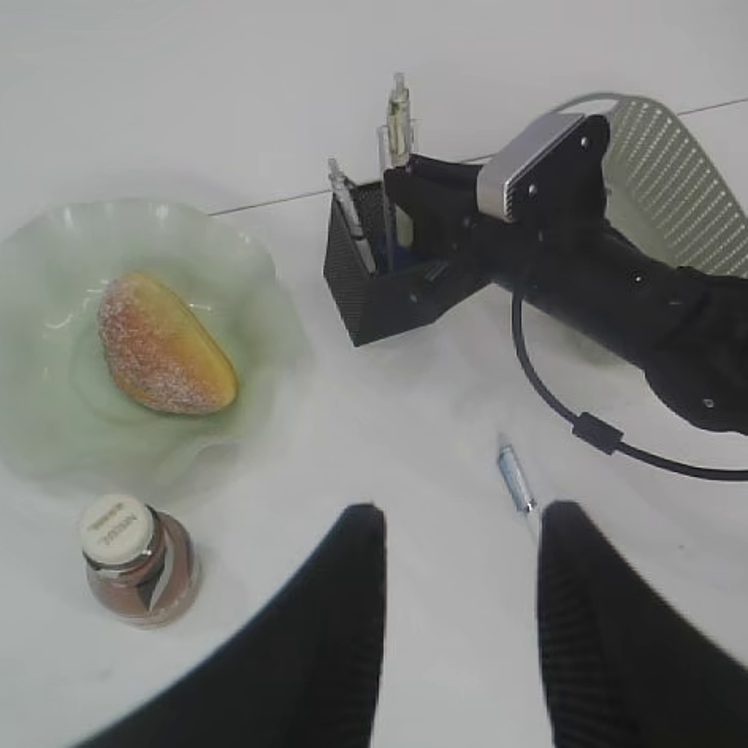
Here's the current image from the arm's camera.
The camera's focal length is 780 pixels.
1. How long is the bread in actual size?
roughly 11.1cm
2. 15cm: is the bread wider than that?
nope
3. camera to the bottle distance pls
roughly 39.9cm
